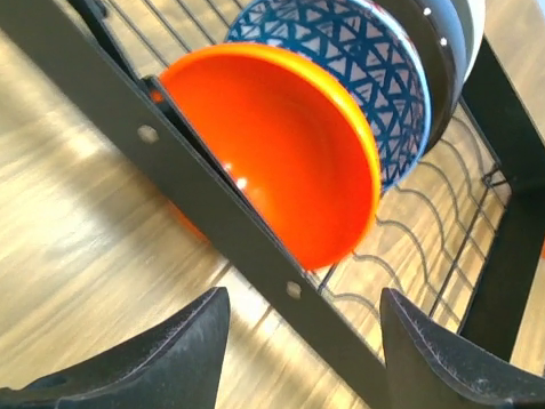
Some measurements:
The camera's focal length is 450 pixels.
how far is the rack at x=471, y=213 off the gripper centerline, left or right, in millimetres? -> right 149 mm
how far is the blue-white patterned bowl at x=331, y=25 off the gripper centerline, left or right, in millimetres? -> right 11 mm
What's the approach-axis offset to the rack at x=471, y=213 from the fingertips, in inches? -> around 8.4 in
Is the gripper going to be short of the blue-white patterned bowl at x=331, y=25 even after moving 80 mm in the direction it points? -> yes
